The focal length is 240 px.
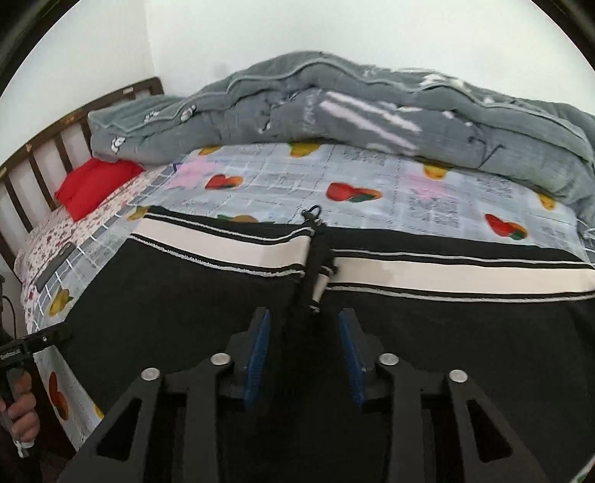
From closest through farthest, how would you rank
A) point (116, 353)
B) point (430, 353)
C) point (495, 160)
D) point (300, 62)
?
point (430, 353) < point (116, 353) < point (495, 160) < point (300, 62)

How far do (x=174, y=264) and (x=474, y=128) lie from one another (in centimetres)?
46.0

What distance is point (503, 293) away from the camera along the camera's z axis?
14.7 cm

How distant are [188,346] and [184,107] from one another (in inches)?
24.18

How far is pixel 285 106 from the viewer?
1.377 ft

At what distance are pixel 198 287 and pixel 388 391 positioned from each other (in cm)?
18.3

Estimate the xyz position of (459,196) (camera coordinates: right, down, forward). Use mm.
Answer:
(247, -72, 299)

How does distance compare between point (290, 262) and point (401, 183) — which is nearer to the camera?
point (290, 262)

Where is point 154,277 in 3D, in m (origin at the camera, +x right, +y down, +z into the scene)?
(-0.153, 0.036, 0.219)

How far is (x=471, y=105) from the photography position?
261 millimetres

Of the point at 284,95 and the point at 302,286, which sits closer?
the point at 302,286

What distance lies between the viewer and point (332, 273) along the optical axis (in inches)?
8.05

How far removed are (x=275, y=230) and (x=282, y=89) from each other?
0.39 meters

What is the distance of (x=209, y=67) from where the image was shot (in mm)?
692

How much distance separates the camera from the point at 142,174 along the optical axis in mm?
590

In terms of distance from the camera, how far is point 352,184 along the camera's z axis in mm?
349

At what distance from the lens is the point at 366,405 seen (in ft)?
0.20
